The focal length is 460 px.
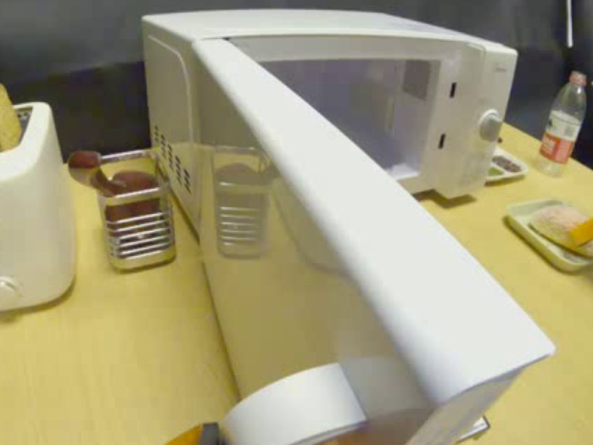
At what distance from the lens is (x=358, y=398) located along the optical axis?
0.12 meters

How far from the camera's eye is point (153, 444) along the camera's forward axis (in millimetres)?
296

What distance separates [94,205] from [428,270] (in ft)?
1.86

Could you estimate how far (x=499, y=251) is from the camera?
578 mm

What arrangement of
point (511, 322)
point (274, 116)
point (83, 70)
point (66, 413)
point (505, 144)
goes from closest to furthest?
point (511, 322)
point (274, 116)
point (66, 413)
point (83, 70)
point (505, 144)

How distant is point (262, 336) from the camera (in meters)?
0.23

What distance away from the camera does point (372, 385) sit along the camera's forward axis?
0.11 metres

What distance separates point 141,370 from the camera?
0.36 meters

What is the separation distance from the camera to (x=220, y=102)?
0.863ft

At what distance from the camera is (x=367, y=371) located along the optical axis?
115 millimetres

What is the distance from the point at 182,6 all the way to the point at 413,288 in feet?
2.41

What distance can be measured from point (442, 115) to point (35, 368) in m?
0.59

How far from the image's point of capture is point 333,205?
144 mm

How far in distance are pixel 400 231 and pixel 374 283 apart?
26mm

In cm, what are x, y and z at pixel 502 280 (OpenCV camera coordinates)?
(26.6, 8.1, 52.5)

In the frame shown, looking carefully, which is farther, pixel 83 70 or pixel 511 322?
pixel 83 70

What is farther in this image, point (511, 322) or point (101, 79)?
point (101, 79)

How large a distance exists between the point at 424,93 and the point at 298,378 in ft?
1.77

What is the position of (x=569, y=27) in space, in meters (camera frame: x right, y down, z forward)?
(0.850, -0.665, 1.045)

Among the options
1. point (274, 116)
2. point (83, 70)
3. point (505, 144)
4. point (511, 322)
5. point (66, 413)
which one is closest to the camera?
point (511, 322)

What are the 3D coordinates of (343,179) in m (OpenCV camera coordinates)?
(0.017, -0.017, 0.159)

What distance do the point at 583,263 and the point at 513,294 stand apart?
147mm

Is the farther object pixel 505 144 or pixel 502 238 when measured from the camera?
pixel 505 144
